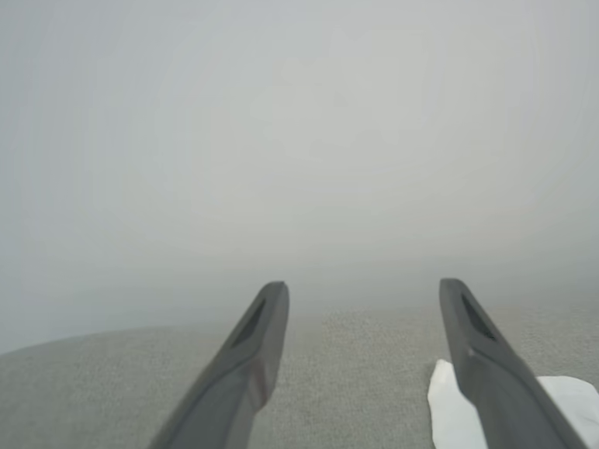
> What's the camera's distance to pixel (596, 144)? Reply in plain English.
Relative to the camera, pixel (596, 144) sits at a depth of 449 mm.
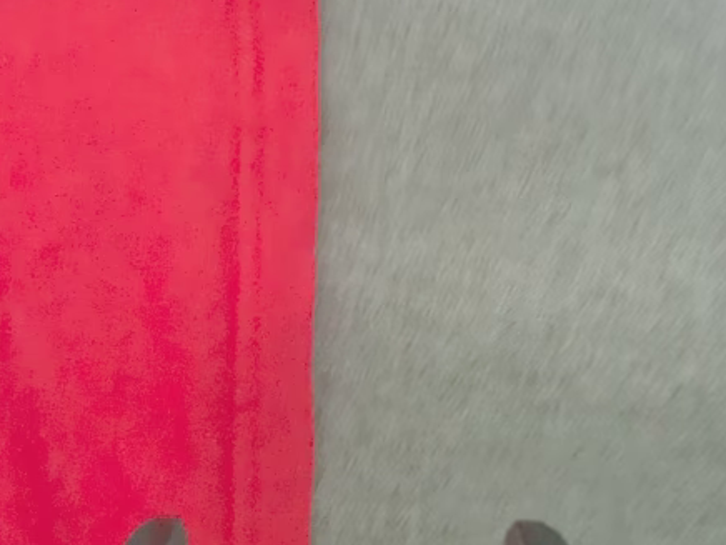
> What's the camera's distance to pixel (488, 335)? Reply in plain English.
Relative to the camera, pixel (488, 335) sits at a depth of 194 mm.
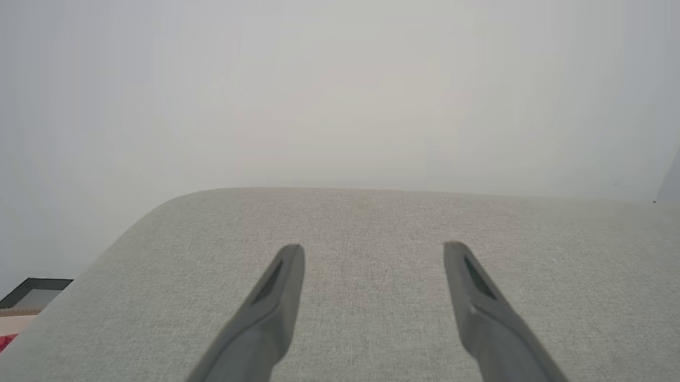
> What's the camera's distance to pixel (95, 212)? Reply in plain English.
Relative to the camera, pixel (95, 212) sits at a depth of 772 mm.
